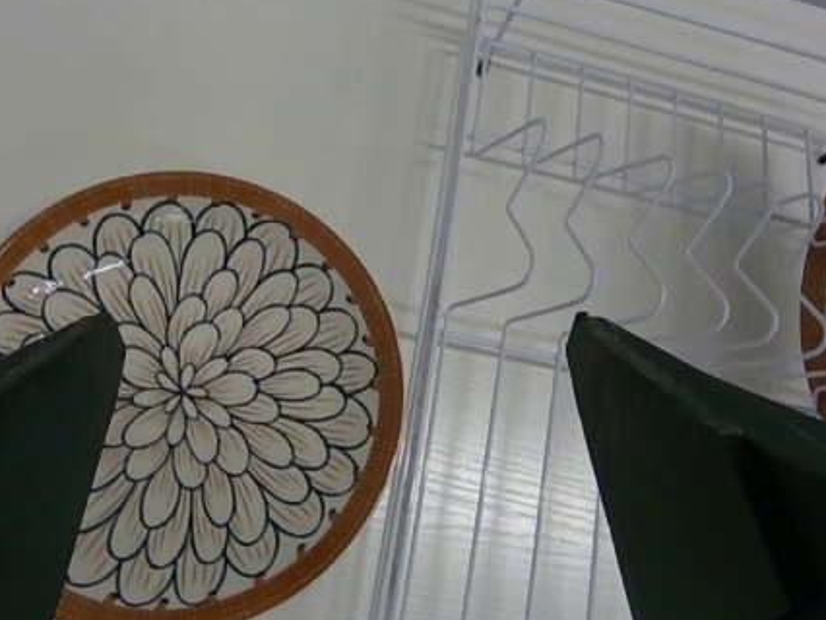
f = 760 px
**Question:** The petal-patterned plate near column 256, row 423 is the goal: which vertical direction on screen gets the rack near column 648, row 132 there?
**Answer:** Down.

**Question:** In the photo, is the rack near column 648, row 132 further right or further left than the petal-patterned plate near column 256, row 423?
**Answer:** Right.

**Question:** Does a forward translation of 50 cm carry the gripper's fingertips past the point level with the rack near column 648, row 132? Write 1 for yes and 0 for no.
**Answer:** 1

